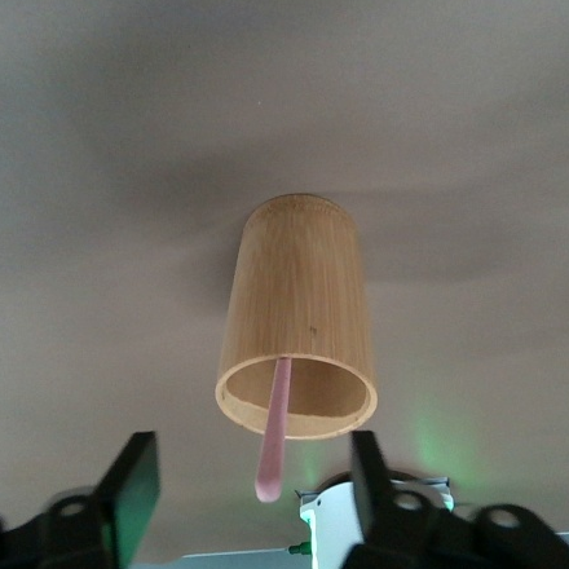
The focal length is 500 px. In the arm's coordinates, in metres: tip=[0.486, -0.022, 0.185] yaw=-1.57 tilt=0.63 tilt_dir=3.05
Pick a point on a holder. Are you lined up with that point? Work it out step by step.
Holder: pixel (298, 322)
Where the gripper would land, going straight down: (286, 153)
Offset right in the picture ≈ 0.011 m
Offset up in the picture ≈ -0.034 m
Picture right, in the arm's axes = (cos(yaw), sin(yaw)) = (cos(-1.57), sin(-1.57)) = (0.001, -1.000)
Picture up, in the arm's axes = (-sin(yaw), cos(yaw)) = (1.000, 0.001)
Move = offset right × picture right + offset up × picture up = 0.011 × (0.001, -1.000) + (-0.034) × (1.000, 0.001) = (-0.034, -0.011) m
New position = tip + move = (0.486, -0.022) + (-0.034, -0.011) = (0.452, -0.033) m
Length of the move = √((-0.034)² + (-0.011)²) = 0.036 m
Lined up (within 0.02 m)? 0.036 ≥ 0.02, so no
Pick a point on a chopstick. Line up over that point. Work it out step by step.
Chopstick: pixel (273, 431)
Where the gripper would land, going straight down: (286, 153)
Offset right in the picture ≈ 0.004 m
Offset up in the picture ≈ -0.025 m
Picture right, in the arm's axes = (cos(yaw), sin(yaw)) = (cos(-1.57), sin(-1.57)) = (0.001, -1.000)
Picture up, in the arm's axes = (-sin(yaw), cos(yaw)) = (1.000, 0.001)
Move = offset right × picture right + offset up × picture up = 0.004 × (0.001, -1.000) + (-0.025) × (1.000, 0.001) = (-0.025, -0.004) m
New position = tip + move = (0.486, -0.022) + (-0.025, -0.004) = (0.461, -0.026) m
Length of the move = √((-0.025)² + (-0.004)²) = 0.025 m
Lined up already (within 0.02 m)? 0.025 ≥ 0.02, so no
